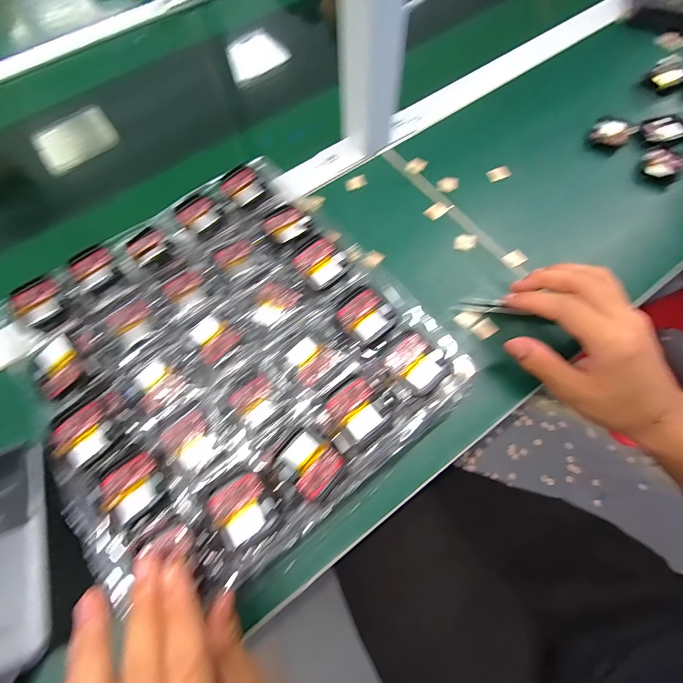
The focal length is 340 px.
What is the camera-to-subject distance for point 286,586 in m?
0.258

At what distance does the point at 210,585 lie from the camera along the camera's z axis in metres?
0.204

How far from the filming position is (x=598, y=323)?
0.778 ft

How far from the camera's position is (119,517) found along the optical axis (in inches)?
8.24

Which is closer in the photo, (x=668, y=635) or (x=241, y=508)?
(x=241, y=508)

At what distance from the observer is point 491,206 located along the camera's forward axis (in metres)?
0.512

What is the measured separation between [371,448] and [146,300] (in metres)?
0.216

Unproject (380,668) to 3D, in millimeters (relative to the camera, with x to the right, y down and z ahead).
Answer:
(38, 320, 333)

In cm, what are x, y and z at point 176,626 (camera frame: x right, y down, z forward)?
(-8.5, 14.6, 17.5)

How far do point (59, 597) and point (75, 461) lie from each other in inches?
3.22

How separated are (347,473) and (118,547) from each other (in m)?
0.146

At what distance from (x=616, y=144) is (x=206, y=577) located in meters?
0.557

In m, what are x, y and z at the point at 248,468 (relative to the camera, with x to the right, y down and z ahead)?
(-0.060, 0.082, 0.220)

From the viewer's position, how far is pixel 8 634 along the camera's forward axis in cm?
19.8

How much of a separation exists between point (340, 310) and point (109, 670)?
239 mm

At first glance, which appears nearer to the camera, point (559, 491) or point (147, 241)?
point (147, 241)

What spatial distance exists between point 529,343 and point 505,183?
32.9cm

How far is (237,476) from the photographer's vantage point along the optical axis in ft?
0.719

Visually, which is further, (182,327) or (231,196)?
(231,196)

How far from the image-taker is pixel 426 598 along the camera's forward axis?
31.0cm

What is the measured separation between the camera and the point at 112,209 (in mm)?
901

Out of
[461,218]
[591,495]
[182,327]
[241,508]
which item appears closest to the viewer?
[241,508]

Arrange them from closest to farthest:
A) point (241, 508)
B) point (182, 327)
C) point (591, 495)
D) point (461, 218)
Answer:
point (241, 508) → point (182, 327) → point (461, 218) → point (591, 495)
